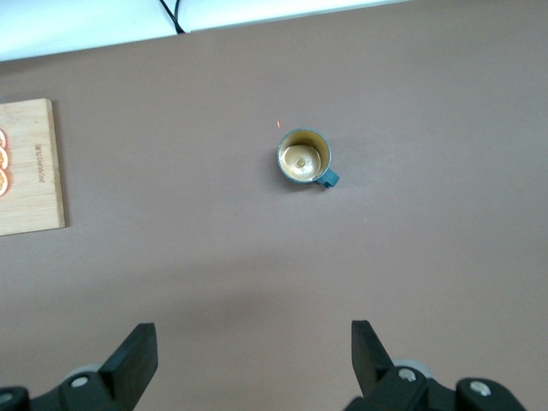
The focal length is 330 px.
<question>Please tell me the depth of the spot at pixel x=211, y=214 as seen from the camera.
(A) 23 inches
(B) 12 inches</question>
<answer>(A)</answer>
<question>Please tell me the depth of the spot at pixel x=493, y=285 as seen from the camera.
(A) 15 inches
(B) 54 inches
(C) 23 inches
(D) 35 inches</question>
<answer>(C)</answer>
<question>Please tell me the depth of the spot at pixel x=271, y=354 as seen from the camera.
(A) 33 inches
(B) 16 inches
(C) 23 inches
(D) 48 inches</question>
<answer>(C)</answer>
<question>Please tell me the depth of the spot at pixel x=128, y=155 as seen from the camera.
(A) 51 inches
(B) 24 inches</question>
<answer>(B)</answer>
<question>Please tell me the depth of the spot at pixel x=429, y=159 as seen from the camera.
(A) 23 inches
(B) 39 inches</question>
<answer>(A)</answer>
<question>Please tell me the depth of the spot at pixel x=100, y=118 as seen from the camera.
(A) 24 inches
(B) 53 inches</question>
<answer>(A)</answer>
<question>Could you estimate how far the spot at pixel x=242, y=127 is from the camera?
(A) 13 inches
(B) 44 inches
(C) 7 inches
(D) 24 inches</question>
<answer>(D)</answer>
